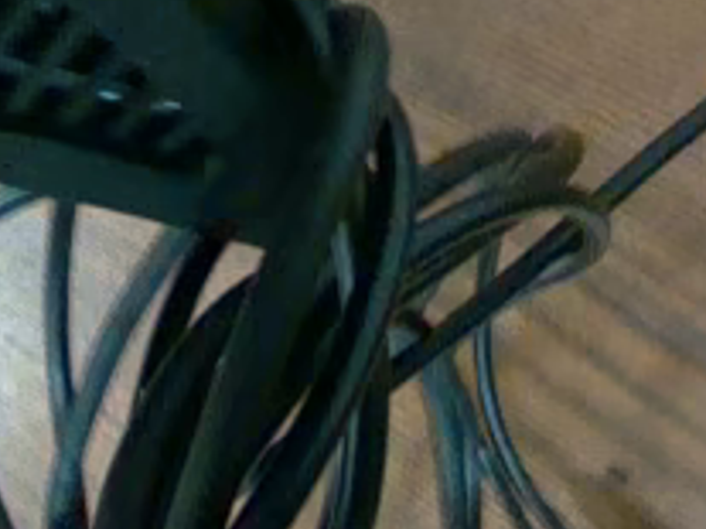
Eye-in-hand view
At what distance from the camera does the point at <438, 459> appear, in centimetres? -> About 25cm
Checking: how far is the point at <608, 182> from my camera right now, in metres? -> About 0.24m
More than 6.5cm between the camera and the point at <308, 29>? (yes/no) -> Yes
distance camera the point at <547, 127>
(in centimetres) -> About 24cm
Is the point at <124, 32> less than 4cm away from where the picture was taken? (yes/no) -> No
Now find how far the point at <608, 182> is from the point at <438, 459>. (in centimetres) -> About 7cm
